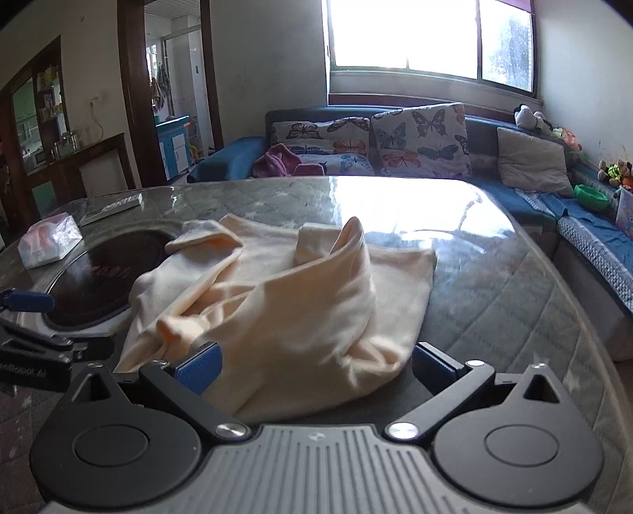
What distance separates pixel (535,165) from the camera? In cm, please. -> It's 146.4 centimetres away.
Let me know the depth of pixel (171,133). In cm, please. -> About 272.9 centimetres.
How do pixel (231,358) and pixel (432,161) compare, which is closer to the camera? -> Pixel (231,358), it seems.
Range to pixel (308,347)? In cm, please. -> Its depth is about 19.7 centimetres.
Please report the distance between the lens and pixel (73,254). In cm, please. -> The camera is 39.5 centimetres from pixel (73,254).
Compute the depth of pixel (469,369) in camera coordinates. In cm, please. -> Depth: 8.6 centimetres.
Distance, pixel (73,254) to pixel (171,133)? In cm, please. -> They're about 302.9 centimetres apart.
